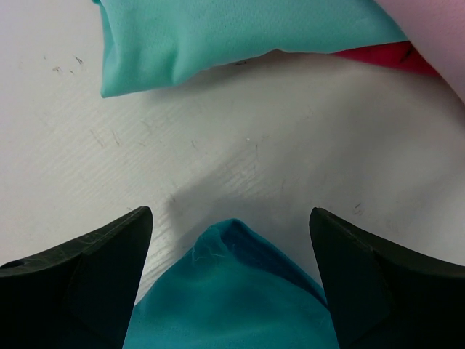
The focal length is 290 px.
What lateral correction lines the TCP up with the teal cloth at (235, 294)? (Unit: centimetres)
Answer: right by 0.5
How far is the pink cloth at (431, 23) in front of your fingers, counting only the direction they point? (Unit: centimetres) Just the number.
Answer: 1.5
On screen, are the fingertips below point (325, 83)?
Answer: yes
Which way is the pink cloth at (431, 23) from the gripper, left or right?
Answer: right
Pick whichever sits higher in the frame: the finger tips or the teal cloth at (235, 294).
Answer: the finger tips
